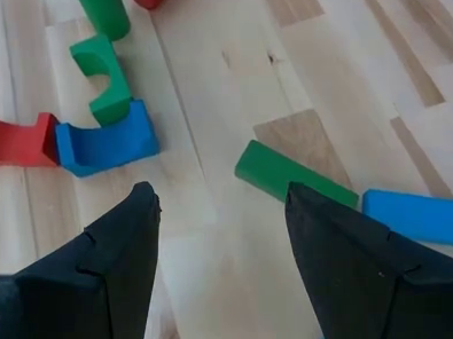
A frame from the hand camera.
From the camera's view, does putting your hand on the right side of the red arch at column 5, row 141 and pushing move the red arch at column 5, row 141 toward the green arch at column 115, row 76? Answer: no
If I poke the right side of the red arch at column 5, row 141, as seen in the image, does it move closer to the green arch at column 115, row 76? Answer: no
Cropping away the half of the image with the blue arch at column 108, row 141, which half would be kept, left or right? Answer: right
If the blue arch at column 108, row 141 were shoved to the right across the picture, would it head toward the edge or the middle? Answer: the middle
